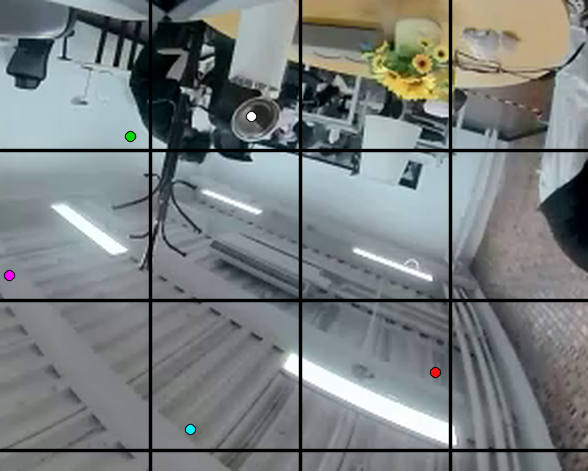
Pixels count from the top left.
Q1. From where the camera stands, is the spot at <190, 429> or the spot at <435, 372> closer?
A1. The spot at <190, 429>

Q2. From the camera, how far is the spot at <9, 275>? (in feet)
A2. Approx. 6.2 ft

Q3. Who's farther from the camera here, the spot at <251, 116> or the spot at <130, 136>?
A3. The spot at <130, 136>

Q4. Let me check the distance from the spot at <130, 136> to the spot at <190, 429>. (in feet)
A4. Approx. 12.9 ft

